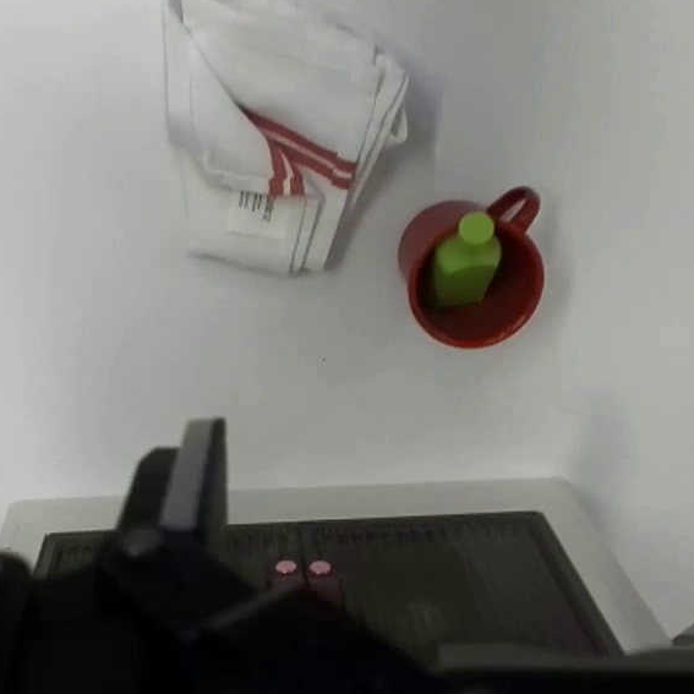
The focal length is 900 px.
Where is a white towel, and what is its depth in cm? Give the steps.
Position in the image: (283, 82)
Edge pixels: (167, 110), (403, 110)
Size in pixels = 403 - 167 = 236 px
Actual size ~ 15.9 cm
Depth = focal length * actual size / size in pixels = 900 * 15.9 / 236 = 60.6 cm
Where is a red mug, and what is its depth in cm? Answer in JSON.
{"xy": [469, 327], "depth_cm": 61.7}
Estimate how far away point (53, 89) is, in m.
0.601
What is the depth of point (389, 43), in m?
0.596
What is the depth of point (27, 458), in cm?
71.3
